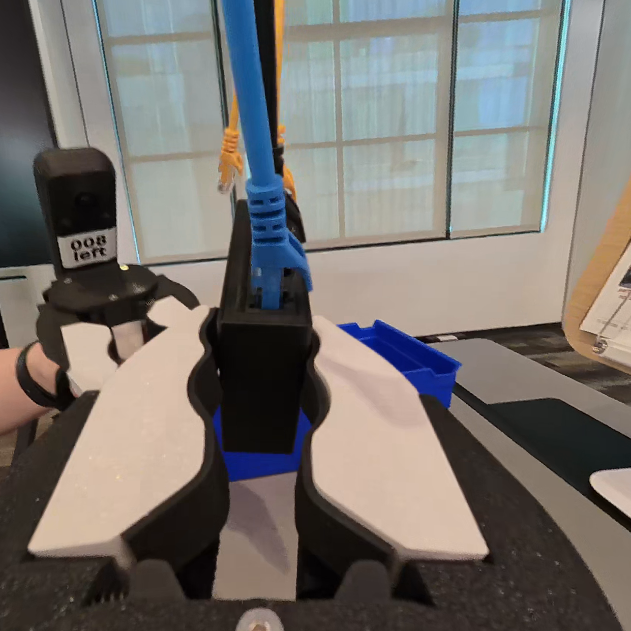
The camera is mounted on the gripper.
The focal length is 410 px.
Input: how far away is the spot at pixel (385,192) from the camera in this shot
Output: 3100 millimetres
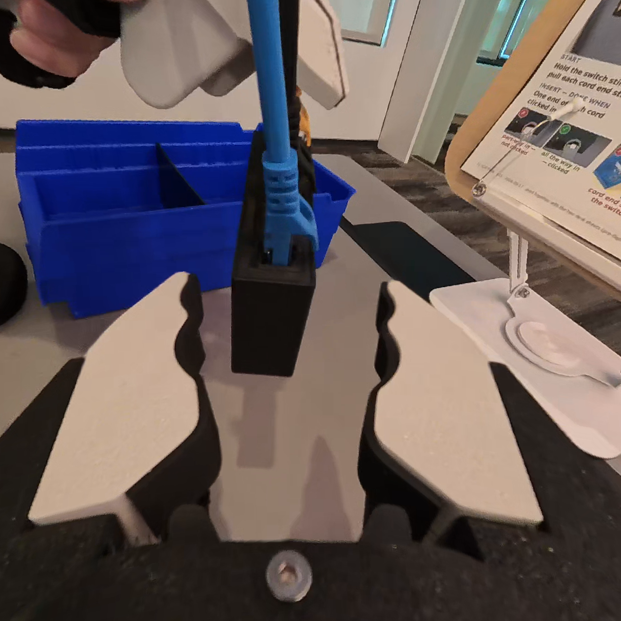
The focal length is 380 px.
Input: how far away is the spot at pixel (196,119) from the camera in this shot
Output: 2647 millimetres
